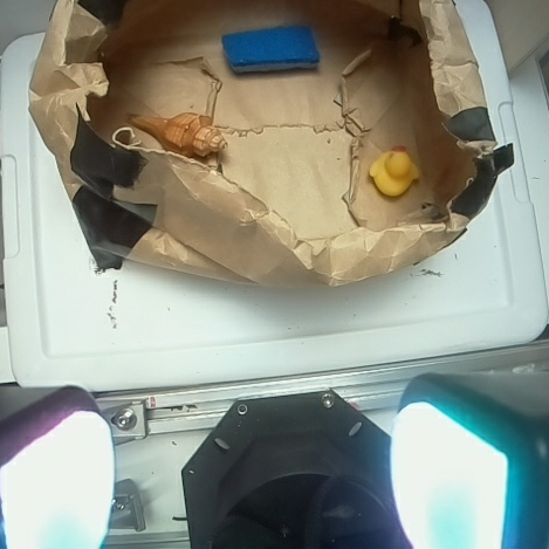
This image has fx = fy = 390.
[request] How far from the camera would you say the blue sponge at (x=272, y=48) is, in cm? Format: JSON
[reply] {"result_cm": 28.3}
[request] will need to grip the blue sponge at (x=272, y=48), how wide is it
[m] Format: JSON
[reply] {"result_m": 0.032}
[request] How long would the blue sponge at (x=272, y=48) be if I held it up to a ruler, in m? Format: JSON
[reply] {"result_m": 0.069}
